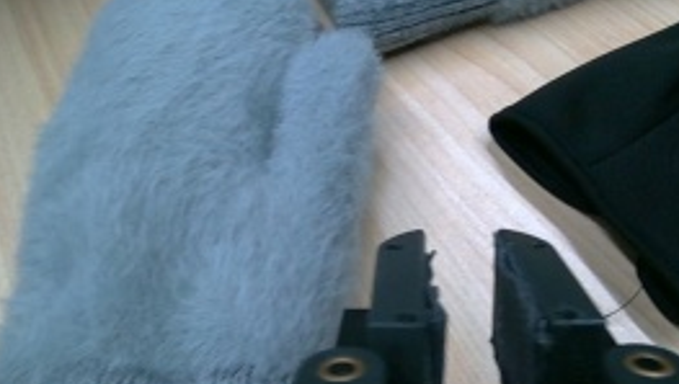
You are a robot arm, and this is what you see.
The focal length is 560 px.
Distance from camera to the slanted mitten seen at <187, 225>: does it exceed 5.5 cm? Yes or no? yes
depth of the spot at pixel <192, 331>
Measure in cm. I'd estimate 11.3 cm.
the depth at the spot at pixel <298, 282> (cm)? It's about 12.0 cm away.
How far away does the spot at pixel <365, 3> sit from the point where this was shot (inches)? It's roughly 7.9 in from the lens.
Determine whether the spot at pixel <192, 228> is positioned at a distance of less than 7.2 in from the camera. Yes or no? yes
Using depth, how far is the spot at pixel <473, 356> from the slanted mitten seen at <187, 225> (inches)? roughly 3.1 in
